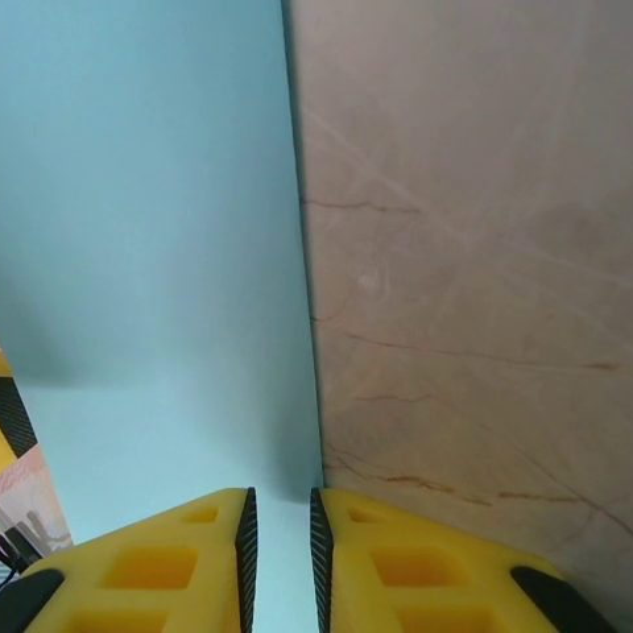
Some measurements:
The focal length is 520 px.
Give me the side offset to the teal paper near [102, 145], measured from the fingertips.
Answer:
Left: 3.0 centimetres
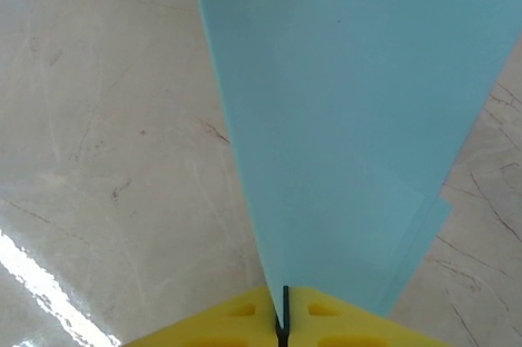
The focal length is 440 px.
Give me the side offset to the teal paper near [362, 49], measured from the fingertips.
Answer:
Right: 2.1 centimetres
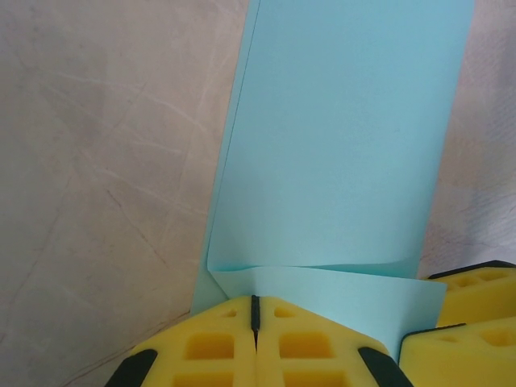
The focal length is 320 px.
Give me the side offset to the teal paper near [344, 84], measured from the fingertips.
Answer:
Right: 2.6 centimetres
